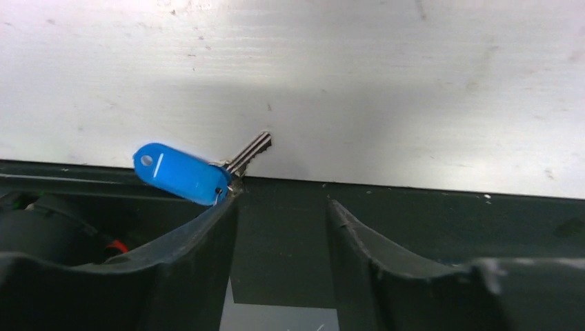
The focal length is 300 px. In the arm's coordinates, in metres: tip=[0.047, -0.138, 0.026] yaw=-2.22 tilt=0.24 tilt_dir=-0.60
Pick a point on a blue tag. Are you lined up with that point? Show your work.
Blue tag: pixel (181, 174)
Where the gripper would land: (282, 183)
Offset right in the image: about -0.051 m
Offset up in the image: about 0.010 m
Image right, in the arm's axes = (cos(yaw), sin(yaw)) = (cos(-2.22), sin(-2.22)) = (-0.605, -0.797)
Image up, in the arm's axes = (-sin(yaw), cos(yaw)) = (0.797, -0.605)
Move = offset right * image right + offset up * image up = -0.051 * (-0.605, -0.797) + 0.010 * (0.797, -0.605) = (0.039, 0.035) m
Target = tip + move = (0.047, -0.138) + (0.039, 0.035) = (0.086, -0.103) m
Length of the move = sqrt(0.039^2 + 0.035^2) = 0.052 m
Lined up (within 0.02 m)? 0.052 >= 0.02, so no
